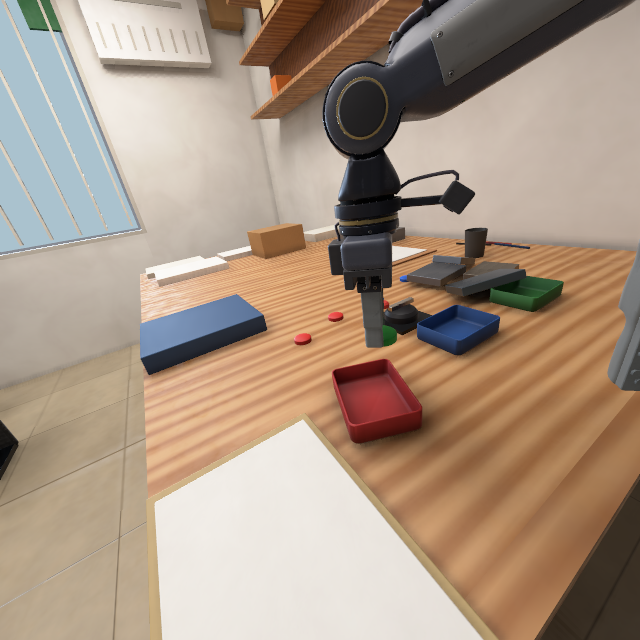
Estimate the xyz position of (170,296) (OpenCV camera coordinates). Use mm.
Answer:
(-613, -96, 1152)

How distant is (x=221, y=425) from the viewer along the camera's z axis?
439 millimetres

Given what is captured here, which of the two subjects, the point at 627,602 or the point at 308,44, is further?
the point at 308,44

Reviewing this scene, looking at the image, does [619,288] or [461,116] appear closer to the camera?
[619,288]

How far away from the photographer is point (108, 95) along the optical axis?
2.034m

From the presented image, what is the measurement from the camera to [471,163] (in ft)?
3.837

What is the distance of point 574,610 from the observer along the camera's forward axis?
71.0 cm

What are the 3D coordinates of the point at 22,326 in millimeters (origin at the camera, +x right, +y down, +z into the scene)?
(-2285, 50, 2158)

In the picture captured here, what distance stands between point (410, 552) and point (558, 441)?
228mm

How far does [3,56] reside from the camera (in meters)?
1.768

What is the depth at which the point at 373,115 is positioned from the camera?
229 millimetres

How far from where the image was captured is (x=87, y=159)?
2.100 m

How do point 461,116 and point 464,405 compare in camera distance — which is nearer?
point 464,405

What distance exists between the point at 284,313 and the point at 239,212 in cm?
228.1

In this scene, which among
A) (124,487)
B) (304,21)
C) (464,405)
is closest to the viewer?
(464,405)

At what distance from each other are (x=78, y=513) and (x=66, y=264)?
1.879 m

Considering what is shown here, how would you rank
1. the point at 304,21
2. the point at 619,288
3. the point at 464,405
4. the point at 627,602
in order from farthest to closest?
the point at 304,21 → the point at 627,602 → the point at 619,288 → the point at 464,405

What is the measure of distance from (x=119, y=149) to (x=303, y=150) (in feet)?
4.616

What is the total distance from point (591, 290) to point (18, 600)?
6.232ft

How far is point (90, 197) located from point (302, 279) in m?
2.165

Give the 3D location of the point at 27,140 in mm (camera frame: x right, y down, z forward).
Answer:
(-2000, -1227, 1921)

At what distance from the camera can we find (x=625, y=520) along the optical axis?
0.861 meters

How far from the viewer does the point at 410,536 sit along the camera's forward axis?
10.28 inches
